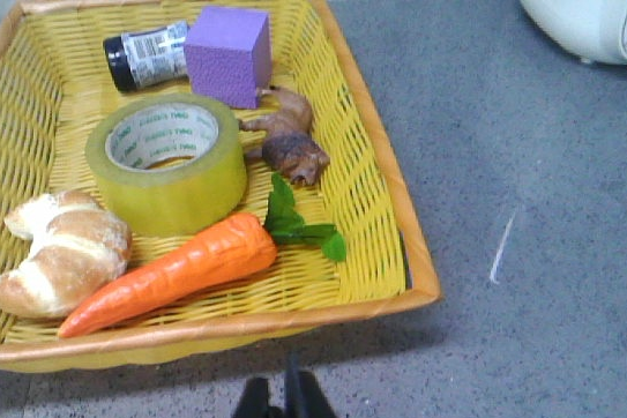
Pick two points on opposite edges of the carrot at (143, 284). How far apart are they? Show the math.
True size ≈ 13.3 cm
Edges: (67, 317), (268, 233)
Size in pixels = √((268 - 67)² + (317 - 233)²) = 218 px
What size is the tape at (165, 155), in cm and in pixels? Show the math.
True size ≈ 10.2 cm
Edges: (96, 179), (241, 152)
Size in pixels = √((241 - 96)² + (179 - 152)²) = 147 px
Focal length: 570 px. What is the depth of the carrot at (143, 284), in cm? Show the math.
Depth = focal length × true size / size in pixels = 570 × 13.3 / 218 = 34.8 cm
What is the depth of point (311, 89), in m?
0.504
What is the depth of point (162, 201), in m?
0.385
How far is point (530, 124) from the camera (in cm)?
51.1
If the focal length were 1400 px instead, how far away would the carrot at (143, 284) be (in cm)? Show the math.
Depth = focal length × true size / size in pixels = 1400 × 13.3 / 218 = 85.4 cm
